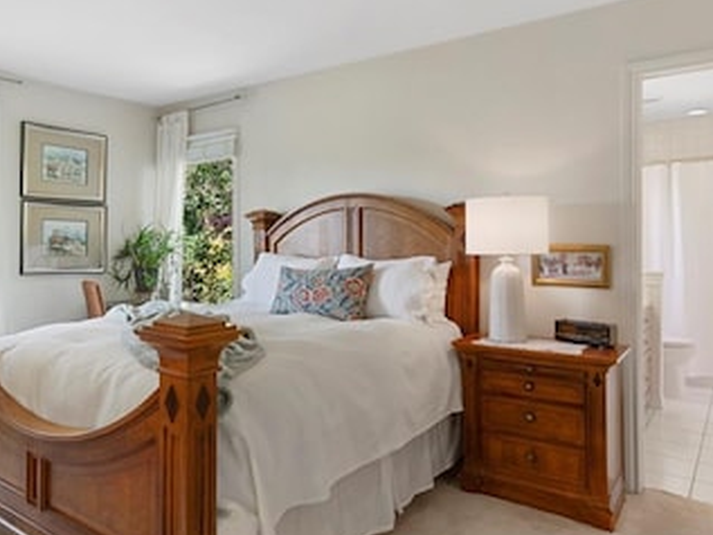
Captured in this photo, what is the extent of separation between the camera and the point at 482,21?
3276 mm

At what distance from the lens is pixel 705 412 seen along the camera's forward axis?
15.7 ft

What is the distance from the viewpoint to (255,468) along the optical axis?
1.68 meters

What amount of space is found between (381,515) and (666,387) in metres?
3.67

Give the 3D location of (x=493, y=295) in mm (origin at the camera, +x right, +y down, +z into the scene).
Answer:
(658, 127, 3107)

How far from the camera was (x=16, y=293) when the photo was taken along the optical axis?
157 inches

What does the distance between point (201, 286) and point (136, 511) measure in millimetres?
3290

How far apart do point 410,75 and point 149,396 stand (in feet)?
9.12

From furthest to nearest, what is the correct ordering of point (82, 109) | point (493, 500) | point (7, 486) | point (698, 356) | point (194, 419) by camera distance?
point (698, 356) → point (82, 109) → point (493, 500) → point (7, 486) → point (194, 419)

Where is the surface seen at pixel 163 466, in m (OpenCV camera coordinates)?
(-0.53, 0.53, 1.54)

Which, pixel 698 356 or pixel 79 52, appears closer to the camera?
pixel 79 52

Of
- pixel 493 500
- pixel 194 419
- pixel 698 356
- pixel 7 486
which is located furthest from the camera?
pixel 698 356

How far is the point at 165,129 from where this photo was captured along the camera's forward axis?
4801 mm

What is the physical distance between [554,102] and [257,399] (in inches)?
94.6

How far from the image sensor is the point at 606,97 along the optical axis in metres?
3.15

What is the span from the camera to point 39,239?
4.09m

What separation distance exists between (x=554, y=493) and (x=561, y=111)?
1902mm

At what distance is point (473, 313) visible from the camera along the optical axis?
3430 mm

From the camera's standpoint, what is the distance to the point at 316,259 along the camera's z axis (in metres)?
3.89

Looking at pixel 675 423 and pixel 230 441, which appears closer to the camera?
pixel 230 441

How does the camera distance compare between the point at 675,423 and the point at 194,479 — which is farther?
the point at 675,423

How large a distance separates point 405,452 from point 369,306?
2.76ft

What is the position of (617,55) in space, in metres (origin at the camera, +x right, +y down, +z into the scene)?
(1.30, -1.10, 3.12)
